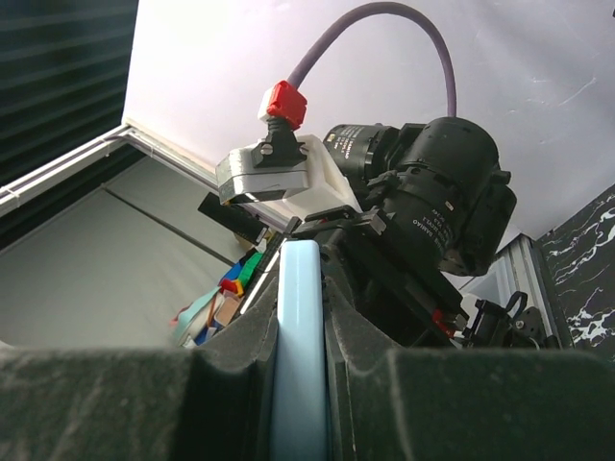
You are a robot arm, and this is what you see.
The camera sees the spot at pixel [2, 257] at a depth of 280.2 centimetres.
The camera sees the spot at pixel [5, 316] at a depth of 260.8 centimetres.
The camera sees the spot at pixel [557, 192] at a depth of 73.2 centimetres.
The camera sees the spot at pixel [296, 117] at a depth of 18.8 centimetres.
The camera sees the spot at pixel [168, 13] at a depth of 75.5 centimetres.
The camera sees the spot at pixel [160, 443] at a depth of 3.4 centimetres.
